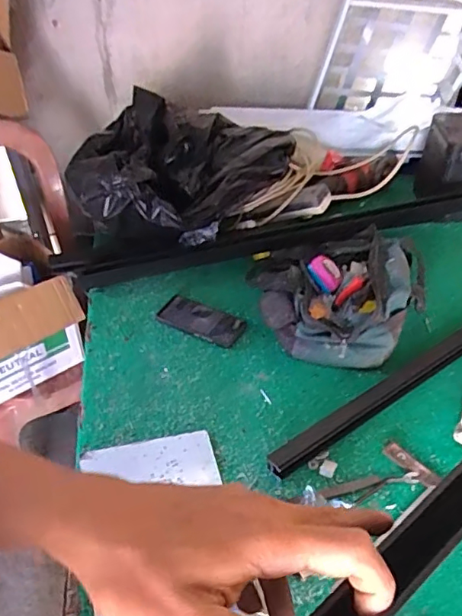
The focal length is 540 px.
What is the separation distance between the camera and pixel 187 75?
148.6cm

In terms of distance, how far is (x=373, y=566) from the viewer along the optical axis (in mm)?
235

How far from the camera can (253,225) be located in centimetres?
119.3

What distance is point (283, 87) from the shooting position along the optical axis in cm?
151.3

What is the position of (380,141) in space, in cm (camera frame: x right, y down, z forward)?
(37.0, -38.6, 139.4)

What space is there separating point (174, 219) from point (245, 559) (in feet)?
2.90

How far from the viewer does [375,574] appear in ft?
0.77

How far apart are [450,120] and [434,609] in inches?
41.36

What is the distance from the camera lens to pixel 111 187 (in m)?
1.10

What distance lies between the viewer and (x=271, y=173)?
1.21 m

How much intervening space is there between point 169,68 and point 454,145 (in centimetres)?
72.5

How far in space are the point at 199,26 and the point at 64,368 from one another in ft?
2.80

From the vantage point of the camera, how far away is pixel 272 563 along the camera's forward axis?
23.2cm

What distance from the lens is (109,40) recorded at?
1406mm

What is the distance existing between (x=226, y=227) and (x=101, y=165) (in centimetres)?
27.9

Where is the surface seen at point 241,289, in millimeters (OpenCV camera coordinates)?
(24, -24, 1085)

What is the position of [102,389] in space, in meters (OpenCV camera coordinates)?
(-0.213, 0.146, 0.910)

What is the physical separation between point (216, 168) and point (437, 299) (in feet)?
1.70
